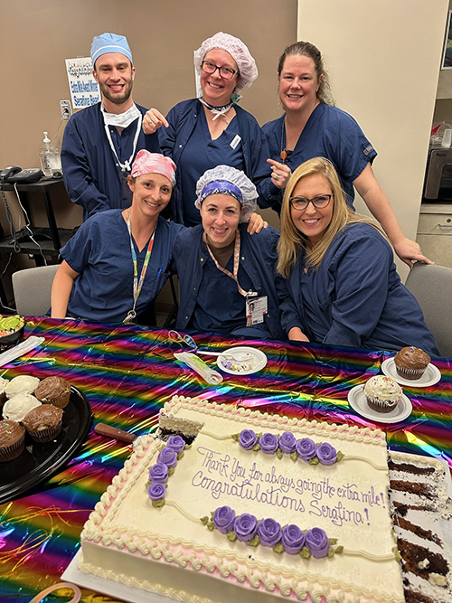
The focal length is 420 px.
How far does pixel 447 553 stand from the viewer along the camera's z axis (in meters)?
0.85

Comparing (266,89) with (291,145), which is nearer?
(291,145)

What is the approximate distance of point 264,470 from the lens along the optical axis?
985 millimetres

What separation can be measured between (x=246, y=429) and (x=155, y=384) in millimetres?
450

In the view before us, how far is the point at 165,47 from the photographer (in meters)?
3.31

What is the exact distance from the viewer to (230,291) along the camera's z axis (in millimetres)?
2127

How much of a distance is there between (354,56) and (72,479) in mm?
2867

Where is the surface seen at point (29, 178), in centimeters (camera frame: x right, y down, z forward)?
(-160, -100, 341)

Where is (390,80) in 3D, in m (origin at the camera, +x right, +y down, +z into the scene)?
(1.06, -1.42, 2.70)

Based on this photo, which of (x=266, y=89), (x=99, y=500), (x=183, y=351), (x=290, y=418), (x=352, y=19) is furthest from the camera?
(x=266, y=89)

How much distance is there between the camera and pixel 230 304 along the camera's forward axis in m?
2.15

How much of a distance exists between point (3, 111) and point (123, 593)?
4.27 metres

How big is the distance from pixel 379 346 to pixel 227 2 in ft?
9.18

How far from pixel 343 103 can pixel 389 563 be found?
109 inches

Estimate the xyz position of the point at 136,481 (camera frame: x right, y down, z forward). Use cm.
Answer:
(-21, 42, 99)

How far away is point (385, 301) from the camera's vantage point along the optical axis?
1750 mm

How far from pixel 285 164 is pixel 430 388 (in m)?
1.61

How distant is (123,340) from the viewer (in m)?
1.71

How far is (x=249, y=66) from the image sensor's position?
2.25m

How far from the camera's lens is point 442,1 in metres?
2.48

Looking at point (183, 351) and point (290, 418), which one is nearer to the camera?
point (290, 418)

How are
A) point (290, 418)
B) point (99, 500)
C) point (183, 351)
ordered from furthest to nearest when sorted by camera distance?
point (183, 351) → point (290, 418) → point (99, 500)
